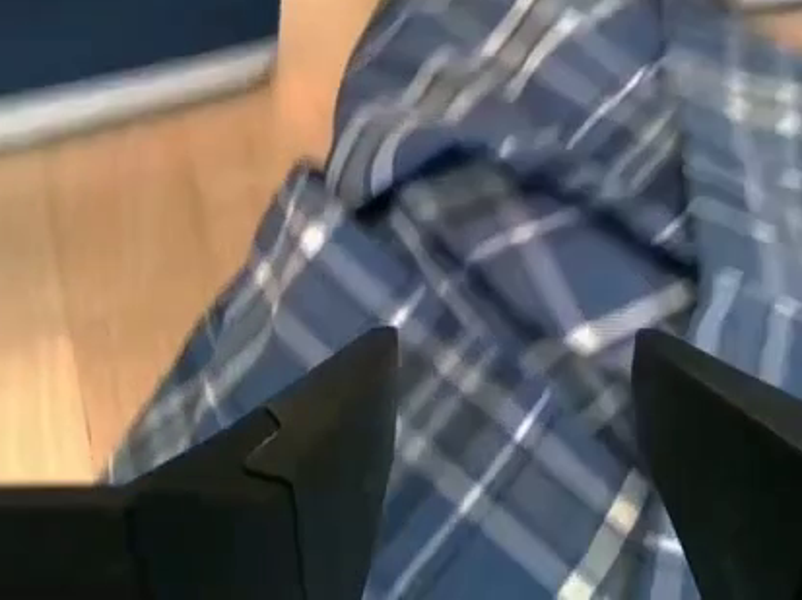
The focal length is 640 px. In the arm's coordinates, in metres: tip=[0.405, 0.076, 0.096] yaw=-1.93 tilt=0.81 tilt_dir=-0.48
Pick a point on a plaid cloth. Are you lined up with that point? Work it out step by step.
Plaid cloth: at (612, 173)
Going straight down, the gripper lands at: (493, 399)
Gap right in the picture ≈ 0.033 m
Gap up in the picture ≈ 0.062 m
Picture right, in the arm's axes = (cos(yaw), sin(yaw)) = (cos(-1.93), sin(-1.93)) = (-0.352, -0.936)
Picture up, in the arm's axes = (-sin(yaw), cos(yaw)) = (0.936, -0.352)
Move = gap right × picture right + gap up × picture up = 0.033 × (-0.352, -0.936) + 0.062 × (0.936, -0.352) = (0.046, -0.053) m
Goal = tip + move = (0.405, 0.076) + (0.046, -0.053) = (0.451, 0.023) m
Length of the move = √(0.046² + (-0.053)²) = 0.070 m
Lined up (within 0.02 m)? 0.070 ≥ 0.02, so no
